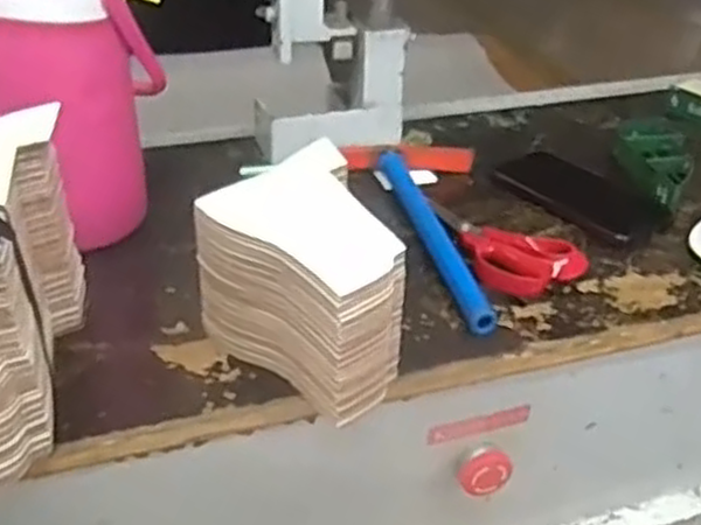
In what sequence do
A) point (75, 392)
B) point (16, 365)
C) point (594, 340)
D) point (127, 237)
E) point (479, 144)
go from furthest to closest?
point (479, 144) → point (127, 237) → point (594, 340) → point (75, 392) → point (16, 365)

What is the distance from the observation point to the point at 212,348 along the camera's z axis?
1.943ft

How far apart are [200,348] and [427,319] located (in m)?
0.161

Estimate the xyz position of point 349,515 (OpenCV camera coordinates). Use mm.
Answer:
(0, 214, 726)

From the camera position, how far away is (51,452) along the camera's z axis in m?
0.510

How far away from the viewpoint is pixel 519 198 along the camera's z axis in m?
0.793

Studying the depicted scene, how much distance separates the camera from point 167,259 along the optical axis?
2.275 feet

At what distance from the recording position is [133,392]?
1.819 ft

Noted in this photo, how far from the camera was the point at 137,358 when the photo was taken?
0.581 meters

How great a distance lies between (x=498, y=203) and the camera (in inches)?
30.84

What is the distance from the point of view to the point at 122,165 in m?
0.700

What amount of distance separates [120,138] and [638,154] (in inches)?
18.37

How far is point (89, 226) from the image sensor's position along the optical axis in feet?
2.249

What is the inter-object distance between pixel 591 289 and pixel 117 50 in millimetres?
403

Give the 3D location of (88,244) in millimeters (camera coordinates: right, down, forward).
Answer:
(-206, -14, 686)

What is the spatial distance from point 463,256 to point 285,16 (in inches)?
10.93

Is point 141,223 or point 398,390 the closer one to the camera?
point 398,390

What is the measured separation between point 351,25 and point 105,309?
36.2cm

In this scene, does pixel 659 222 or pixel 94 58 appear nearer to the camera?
pixel 94 58

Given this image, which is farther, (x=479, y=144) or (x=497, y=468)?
(x=479, y=144)

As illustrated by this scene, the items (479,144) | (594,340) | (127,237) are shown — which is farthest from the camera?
(479,144)

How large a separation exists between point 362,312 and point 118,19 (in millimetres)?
311

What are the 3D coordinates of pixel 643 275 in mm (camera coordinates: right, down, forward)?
(233, 11, 673)
